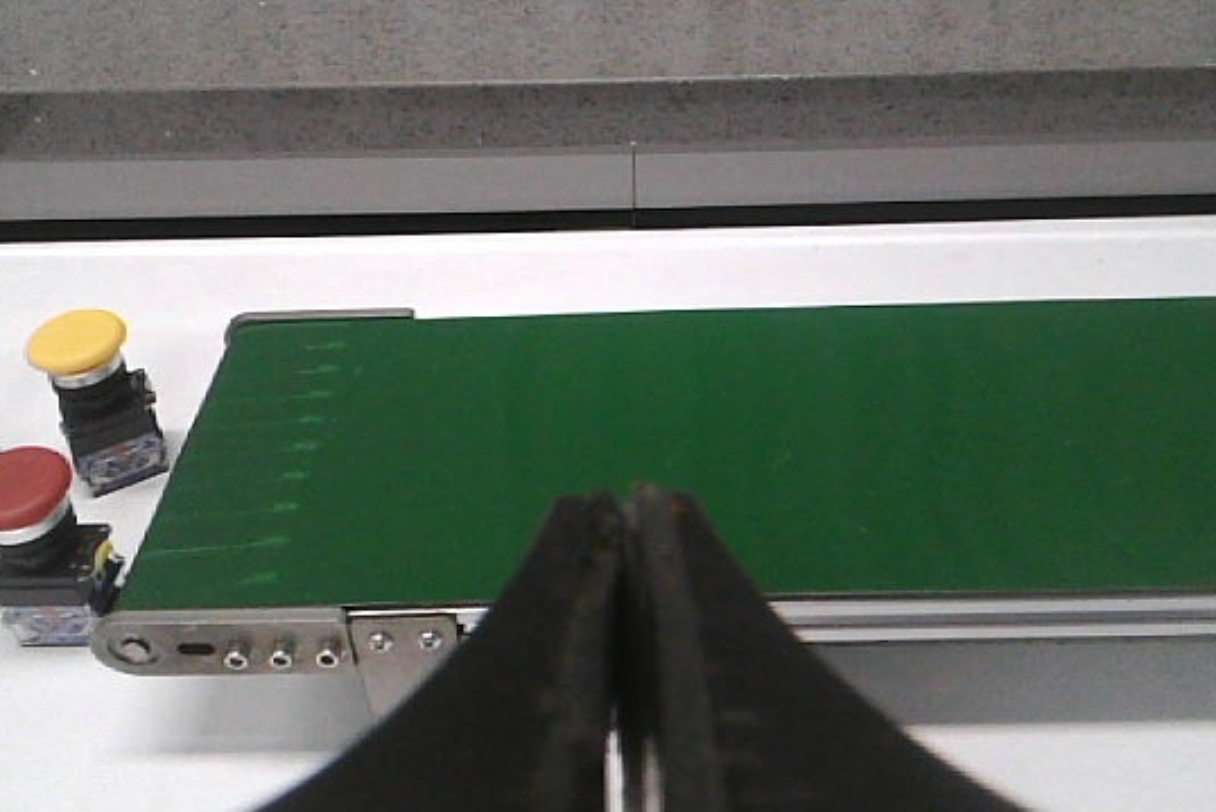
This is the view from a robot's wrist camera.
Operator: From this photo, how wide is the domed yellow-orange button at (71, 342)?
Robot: The domed yellow-orange button at (71, 342): about 3.7cm.
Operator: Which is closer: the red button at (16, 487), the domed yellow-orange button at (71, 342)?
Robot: The red button sits closer.
